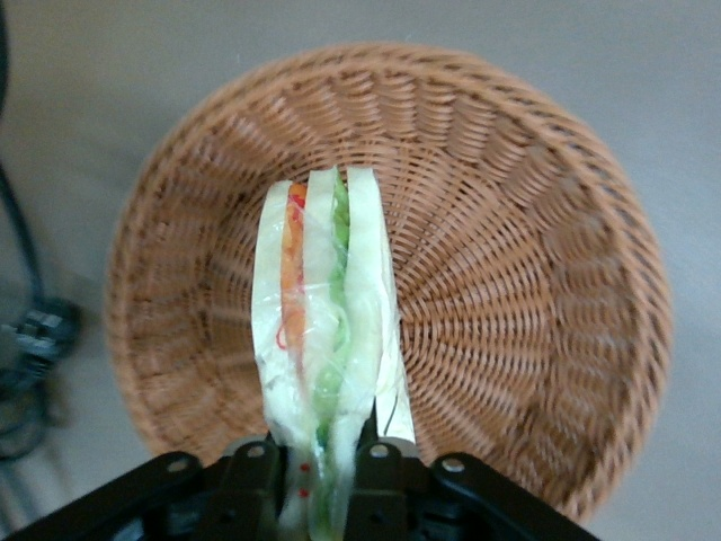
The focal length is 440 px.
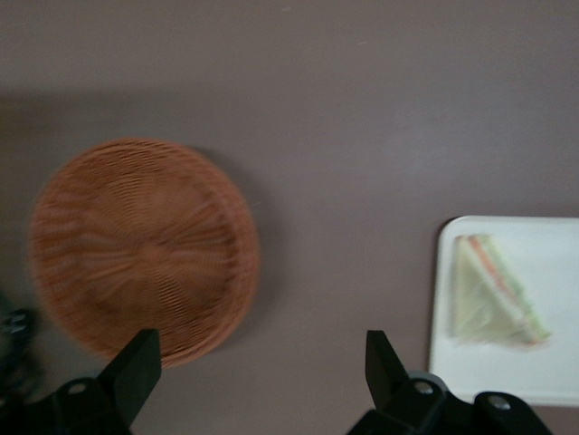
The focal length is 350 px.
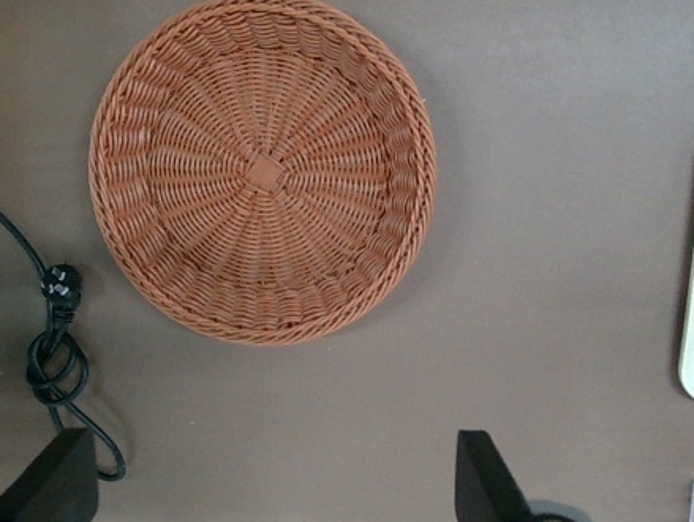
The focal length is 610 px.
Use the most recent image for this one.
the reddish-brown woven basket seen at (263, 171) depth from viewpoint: 0.550 metres
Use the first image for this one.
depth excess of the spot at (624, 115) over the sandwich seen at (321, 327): 0.104 metres
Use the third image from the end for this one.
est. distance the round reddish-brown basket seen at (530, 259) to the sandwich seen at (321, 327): 0.156 metres
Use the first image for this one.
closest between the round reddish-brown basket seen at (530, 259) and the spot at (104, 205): the round reddish-brown basket seen at (530, 259)
